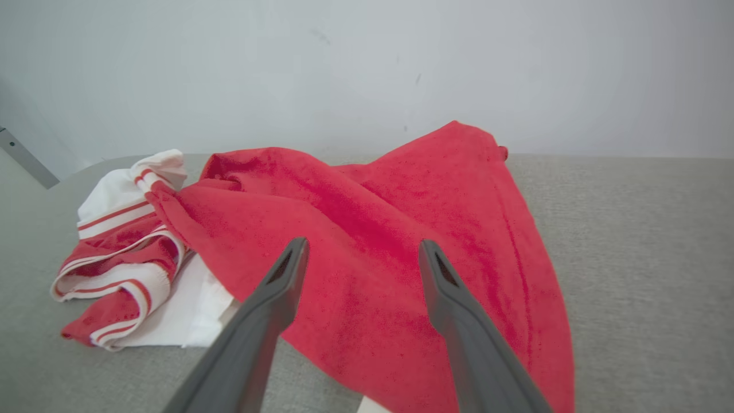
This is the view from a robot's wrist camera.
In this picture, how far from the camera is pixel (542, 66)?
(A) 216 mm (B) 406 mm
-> (B) 406 mm
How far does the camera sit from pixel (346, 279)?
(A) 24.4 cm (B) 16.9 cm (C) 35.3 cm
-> (B) 16.9 cm
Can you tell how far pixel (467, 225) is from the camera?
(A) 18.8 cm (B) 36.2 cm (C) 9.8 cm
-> (A) 18.8 cm
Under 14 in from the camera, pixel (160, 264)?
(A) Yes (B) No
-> (A) Yes
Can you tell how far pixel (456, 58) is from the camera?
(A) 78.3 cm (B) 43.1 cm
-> (B) 43.1 cm
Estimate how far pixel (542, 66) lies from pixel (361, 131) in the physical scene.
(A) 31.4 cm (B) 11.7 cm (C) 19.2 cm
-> (A) 31.4 cm
